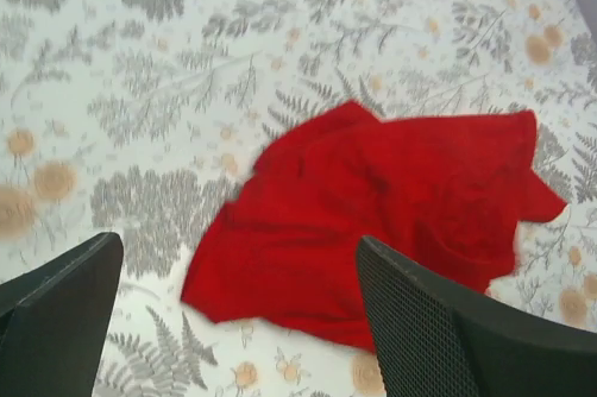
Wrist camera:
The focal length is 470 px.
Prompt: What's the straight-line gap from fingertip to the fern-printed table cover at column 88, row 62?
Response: 29.0 cm

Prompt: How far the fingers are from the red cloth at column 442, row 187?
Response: 34.9 cm

